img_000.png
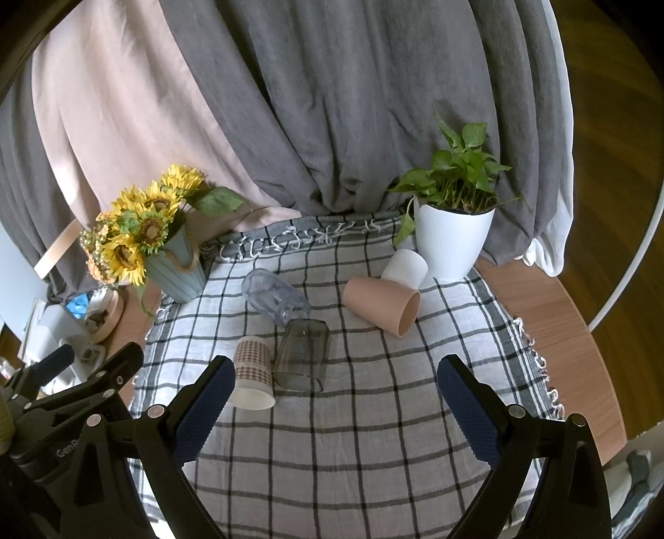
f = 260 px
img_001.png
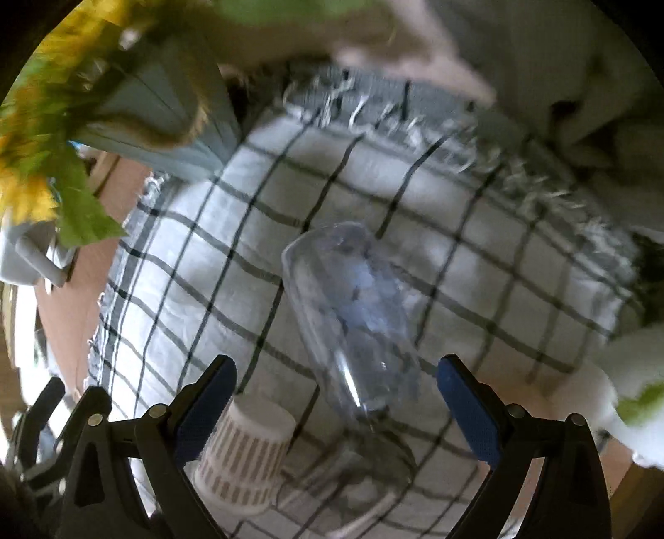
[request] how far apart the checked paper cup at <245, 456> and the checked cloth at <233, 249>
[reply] The Euclidean distance from the checked paper cup at <245, 456> to the checked cloth at <233, 249> measures 18.6 centimeters.
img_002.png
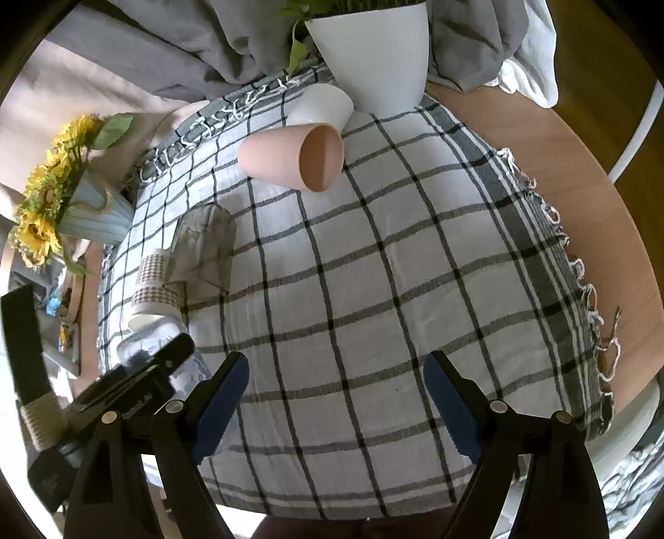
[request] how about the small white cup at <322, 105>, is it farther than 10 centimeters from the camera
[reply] Yes.
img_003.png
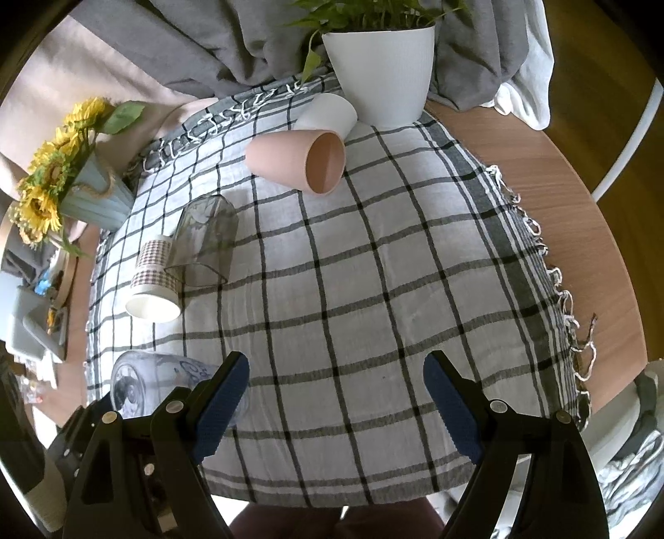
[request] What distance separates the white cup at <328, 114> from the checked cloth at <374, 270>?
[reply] The direct distance between the white cup at <328, 114> and the checked cloth at <374, 270> works out to 19.9 centimeters.
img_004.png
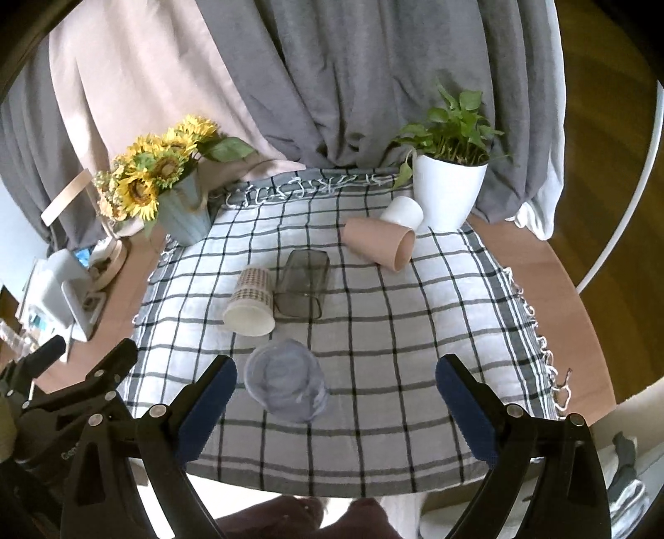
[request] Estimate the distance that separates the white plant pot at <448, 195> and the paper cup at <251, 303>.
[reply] As the crow flies, the white plant pot at <448, 195> to the paper cup at <251, 303> is 36.1 centimeters.
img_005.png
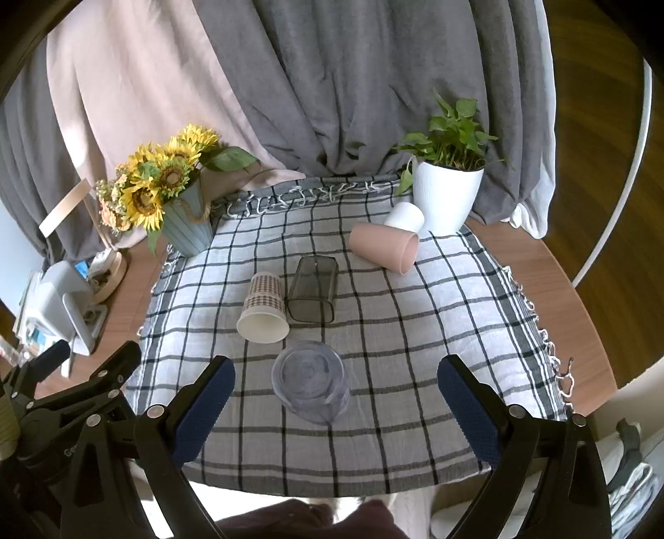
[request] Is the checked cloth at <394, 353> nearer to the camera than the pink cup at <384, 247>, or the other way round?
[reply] The nearer to the camera, of the pink cup at <384, 247> and the checked cloth at <394, 353>, is the checked cloth.
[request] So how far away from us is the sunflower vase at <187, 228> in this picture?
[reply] The sunflower vase at <187, 228> appears at a camera distance of 46.0 centimeters.
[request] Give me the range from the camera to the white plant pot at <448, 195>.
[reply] The camera's distance to the white plant pot at <448, 195> comes out to 40.6 centimeters.
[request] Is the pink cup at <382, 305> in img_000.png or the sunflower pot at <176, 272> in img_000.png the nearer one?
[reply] Of the pink cup at <382, 305> in img_000.png and the sunflower pot at <176, 272> in img_000.png, the one in front from the camera's view is the pink cup.
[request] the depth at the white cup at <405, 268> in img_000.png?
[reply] Measured from the camera, the white cup at <405, 268> in img_000.png is 40.2 centimeters away.
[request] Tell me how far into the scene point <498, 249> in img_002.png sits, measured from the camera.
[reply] In camera coordinates, point <498, 249> in img_002.png has a depth of 19.1 centimeters.
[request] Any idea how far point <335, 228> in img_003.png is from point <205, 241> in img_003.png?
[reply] Measured in 3D, the distance from point <335, 228> in img_003.png to point <205, 241> in img_003.png is 13.6 centimeters.
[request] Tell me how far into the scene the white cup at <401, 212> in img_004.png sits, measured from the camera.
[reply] The distance from the camera to the white cup at <401, 212> in img_004.png is 42.2 centimeters.
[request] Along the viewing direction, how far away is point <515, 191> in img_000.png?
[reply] Looking through the camera, point <515, 191> in img_000.png is about 35.1 centimeters away.
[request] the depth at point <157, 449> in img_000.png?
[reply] Relative to the camera, point <157, 449> in img_000.png sits at a depth of 4.7 centimeters.
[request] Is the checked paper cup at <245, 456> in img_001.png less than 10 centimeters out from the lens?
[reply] No.
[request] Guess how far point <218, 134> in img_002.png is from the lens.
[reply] The distance from the camera to point <218, 134> in img_002.png is 36.8 centimeters.
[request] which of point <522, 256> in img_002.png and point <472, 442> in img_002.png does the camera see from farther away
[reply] Of point <522, 256> in img_002.png and point <472, 442> in img_002.png, the camera is farther from point <522, 256> in img_002.png.
